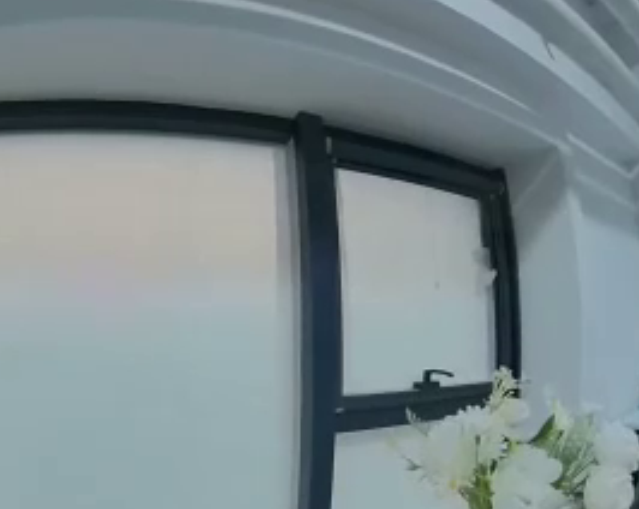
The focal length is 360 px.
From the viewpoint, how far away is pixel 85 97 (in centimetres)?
82.8

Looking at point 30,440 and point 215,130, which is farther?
point 215,130

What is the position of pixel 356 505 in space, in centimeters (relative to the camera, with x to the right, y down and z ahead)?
(16.5, 74.6, 99.0)

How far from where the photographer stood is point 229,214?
3.351 feet

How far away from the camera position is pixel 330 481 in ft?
3.030

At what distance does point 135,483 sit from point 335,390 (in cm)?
59.8

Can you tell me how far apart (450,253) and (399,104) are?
1.841 feet

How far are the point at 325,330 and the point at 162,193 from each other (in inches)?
22.96

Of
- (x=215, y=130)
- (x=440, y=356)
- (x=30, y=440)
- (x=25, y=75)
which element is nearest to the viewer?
(x=30, y=440)

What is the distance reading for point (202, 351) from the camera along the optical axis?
884 mm

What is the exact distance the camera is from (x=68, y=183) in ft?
2.656

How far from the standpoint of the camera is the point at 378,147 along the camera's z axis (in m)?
1.260

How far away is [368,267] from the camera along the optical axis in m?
1.192

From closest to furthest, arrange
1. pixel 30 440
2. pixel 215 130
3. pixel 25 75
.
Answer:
pixel 30 440 < pixel 25 75 < pixel 215 130

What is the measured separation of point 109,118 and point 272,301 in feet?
2.234

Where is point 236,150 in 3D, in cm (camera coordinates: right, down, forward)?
(-23.1, -31.7, 108.7)

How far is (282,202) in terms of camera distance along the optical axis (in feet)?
3.679

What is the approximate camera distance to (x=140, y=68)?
0.799 meters

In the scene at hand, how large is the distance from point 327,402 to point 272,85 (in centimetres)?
86.2

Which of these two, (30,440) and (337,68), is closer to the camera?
(30,440)

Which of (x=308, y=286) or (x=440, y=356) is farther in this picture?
(x=440, y=356)

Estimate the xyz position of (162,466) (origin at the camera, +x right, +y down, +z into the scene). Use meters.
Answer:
(-0.370, 0.537, 0.752)

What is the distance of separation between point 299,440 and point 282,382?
17.5 centimetres
